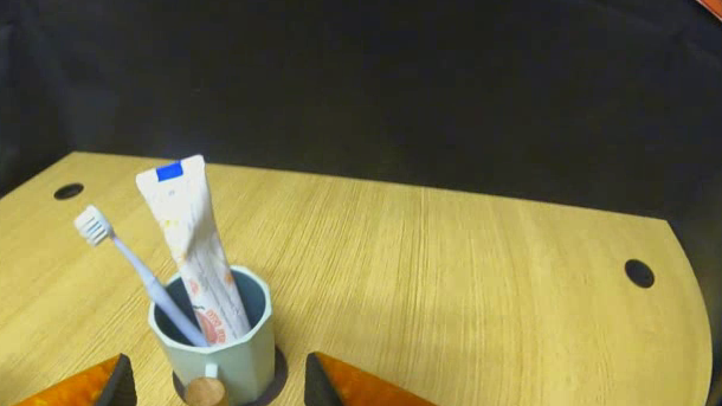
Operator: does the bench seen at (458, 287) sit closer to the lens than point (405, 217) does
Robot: yes
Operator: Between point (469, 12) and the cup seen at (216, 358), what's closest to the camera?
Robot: That would be the cup seen at (216, 358).
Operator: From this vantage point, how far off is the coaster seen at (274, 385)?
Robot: About 24.7 cm from the camera.
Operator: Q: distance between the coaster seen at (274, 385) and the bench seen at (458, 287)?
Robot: Around 19.4 cm, point to point.
